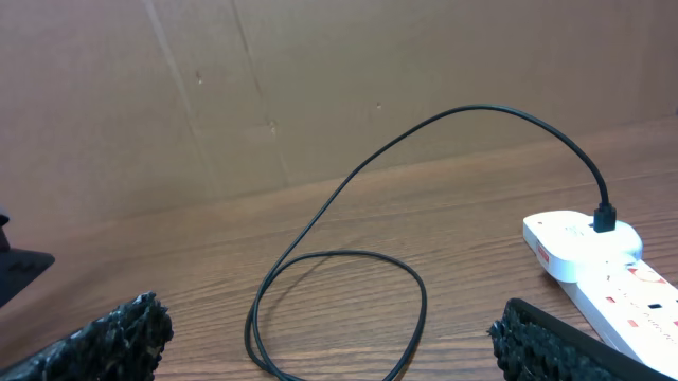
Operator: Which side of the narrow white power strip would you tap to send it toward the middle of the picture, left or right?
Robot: Right.
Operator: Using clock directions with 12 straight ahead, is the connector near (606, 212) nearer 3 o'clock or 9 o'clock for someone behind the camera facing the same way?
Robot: 3 o'clock.
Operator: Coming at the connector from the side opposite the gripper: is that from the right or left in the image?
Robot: Right.
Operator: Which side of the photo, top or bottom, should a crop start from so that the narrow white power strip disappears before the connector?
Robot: Bottom.
